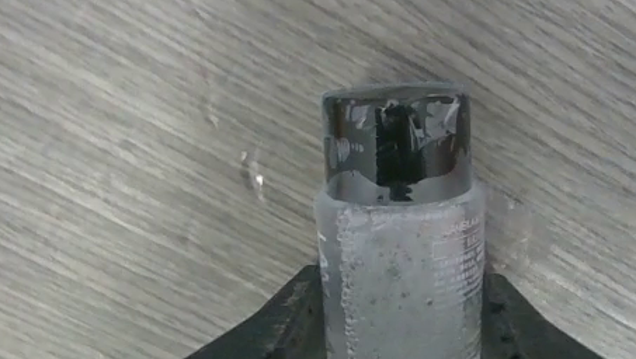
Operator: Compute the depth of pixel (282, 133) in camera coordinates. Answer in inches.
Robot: 5.6
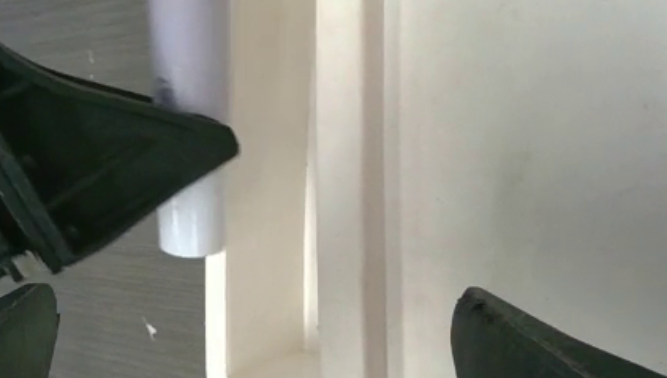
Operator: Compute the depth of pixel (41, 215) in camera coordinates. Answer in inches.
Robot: 8.7
